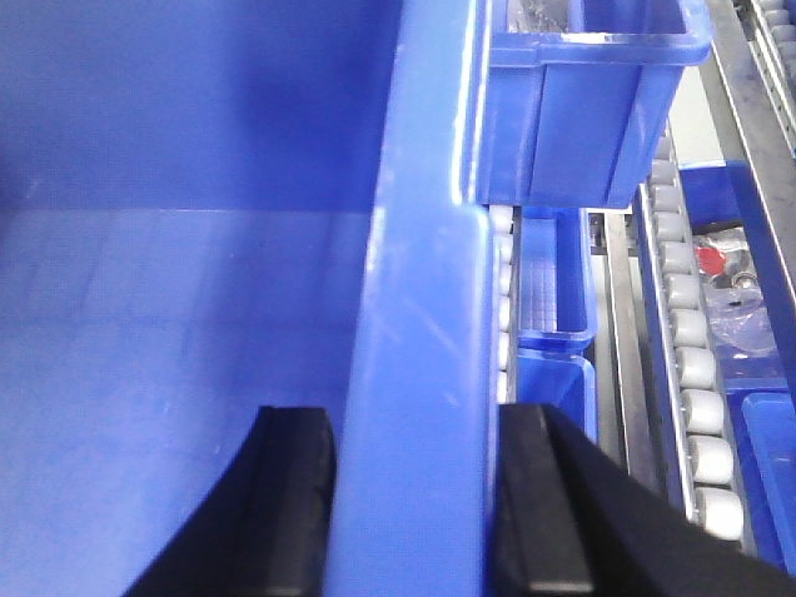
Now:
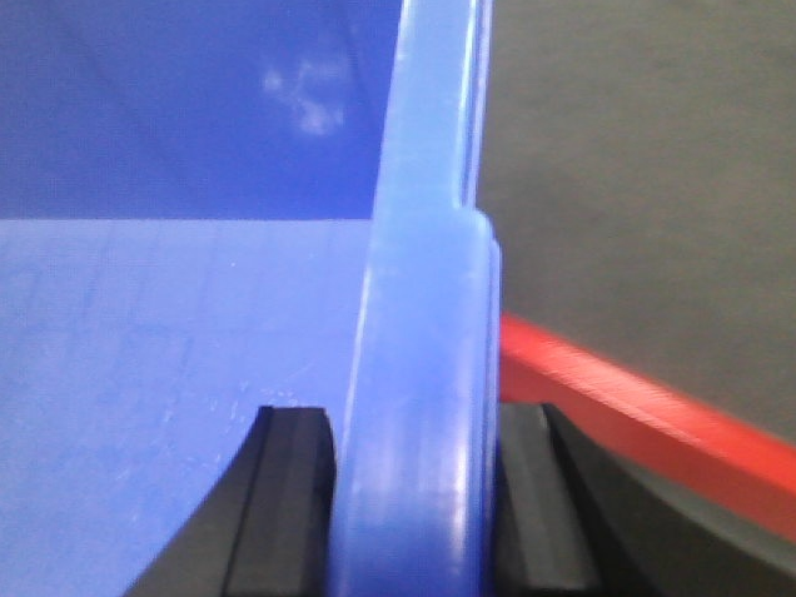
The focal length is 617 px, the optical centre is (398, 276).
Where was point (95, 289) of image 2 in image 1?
[97, 282]
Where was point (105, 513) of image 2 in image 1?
[109, 506]
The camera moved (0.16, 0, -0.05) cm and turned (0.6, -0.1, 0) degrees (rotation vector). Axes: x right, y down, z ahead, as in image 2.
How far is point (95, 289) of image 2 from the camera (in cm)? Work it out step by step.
Same point in image 1: (97, 282)
Lens distortion: small
With the camera's turn undone = (97, 282) rotated by (-0.6, 0.1, 0) degrees = (98, 288)
Shift in x = 98 - 95 = 3 px, too small to triangulate
Depth by eye ≈ 31.4 cm
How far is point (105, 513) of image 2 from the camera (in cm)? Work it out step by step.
Same point in image 1: (109, 506)
Lens distortion: small
With the camera's turn undone = (109, 506) rotated by (-0.6, 0.1, 0) degrees = (109, 513)
Shift in x = 109 - 105 = 4 px, too small to triangulate
Depth by eye ≈ 26.2 cm
